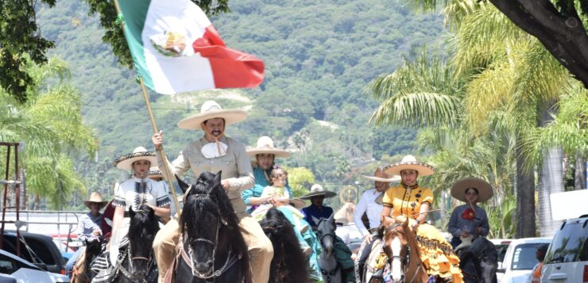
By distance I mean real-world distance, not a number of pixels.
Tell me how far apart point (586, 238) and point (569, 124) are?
870cm

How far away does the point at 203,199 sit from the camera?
1068 centimetres

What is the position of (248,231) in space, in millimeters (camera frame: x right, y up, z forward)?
(-437, -866, 11594)

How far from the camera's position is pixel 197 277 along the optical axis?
10.7 m

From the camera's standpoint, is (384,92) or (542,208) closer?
(542,208)

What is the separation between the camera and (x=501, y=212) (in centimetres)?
4478

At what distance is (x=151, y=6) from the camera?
1225 cm

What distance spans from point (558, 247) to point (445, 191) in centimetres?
3571

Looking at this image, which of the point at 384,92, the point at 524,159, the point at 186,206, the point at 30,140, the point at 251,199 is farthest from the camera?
the point at 30,140

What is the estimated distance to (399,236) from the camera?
14.3 m

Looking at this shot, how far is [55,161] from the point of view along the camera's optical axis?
5038cm

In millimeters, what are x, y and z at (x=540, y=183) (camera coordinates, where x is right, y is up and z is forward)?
(6002, -1025, 29516)

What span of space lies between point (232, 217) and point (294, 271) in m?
2.23

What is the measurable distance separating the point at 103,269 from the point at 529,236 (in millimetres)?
18335

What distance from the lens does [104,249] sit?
610 inches

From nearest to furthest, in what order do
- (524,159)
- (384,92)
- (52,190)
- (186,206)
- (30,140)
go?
(186,206), (524,159), (384,92), (30,140), (52,190)

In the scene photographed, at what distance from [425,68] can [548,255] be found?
22399mm

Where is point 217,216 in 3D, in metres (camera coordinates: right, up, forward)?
(-0.68, -0.67, 10.79)

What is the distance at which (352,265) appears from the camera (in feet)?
59.9

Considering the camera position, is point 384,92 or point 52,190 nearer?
point 384,92

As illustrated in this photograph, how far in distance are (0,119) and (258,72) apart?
1348 inches

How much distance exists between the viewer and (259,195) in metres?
15.5
